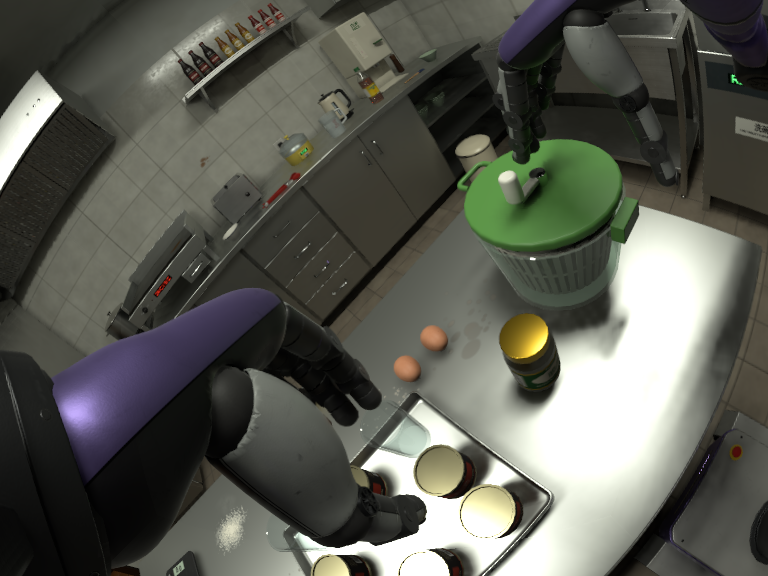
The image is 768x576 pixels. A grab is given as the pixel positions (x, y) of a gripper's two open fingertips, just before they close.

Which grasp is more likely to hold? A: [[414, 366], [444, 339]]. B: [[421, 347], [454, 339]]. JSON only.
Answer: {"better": "B", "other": "finger_hits_object"}

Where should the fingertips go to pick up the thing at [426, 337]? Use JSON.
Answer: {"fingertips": [[424, 355], [451, 331]]}

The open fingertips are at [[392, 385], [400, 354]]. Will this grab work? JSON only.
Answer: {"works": false, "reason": "slips"}

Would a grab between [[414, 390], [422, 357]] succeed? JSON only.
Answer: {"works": true}

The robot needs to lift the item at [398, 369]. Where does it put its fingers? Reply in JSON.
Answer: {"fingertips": [[400, 386], [424, 359]]}

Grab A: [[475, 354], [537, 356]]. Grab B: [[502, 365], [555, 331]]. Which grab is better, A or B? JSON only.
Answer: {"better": "B", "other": "finger_hits_object"}

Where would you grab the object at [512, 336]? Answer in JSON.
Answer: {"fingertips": [[498, 362], [560, 333]]}

